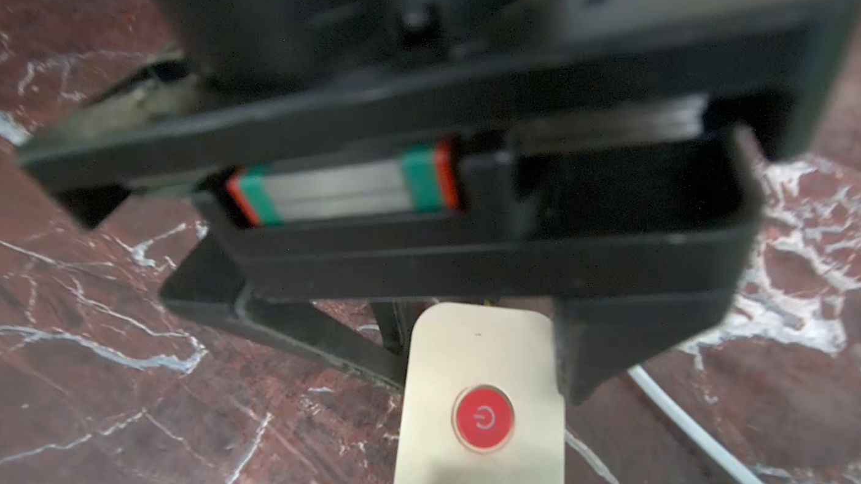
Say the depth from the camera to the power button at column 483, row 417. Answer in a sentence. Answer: Along the camera's viewing axis, the power button at column 483, row 417 is 11.3 centimetres out.
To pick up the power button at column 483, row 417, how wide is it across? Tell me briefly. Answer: The power button at column 483, row 417 measures 1.6 centimetres across.
